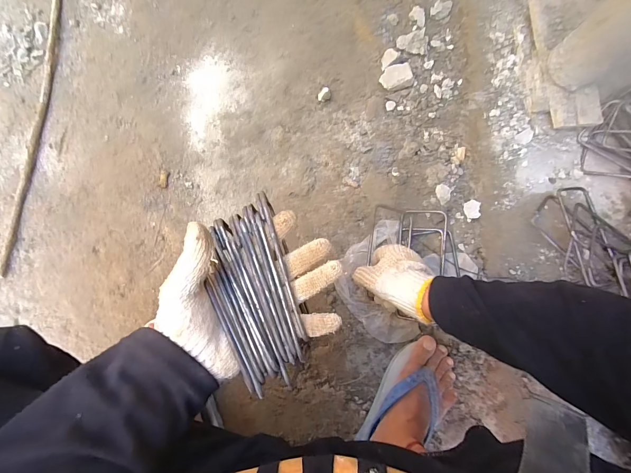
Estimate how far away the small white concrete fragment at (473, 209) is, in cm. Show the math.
Endpoints: (471, 199), (471, 219)
Physical size ≈ 3.2 cm
Apparent size = 219 − 199 = 20 px
Focal length ≈ 320 px
Distance from the camera = focal length × physical size / apparent size = 320 × 3.2 / 20 = 51.2 cm
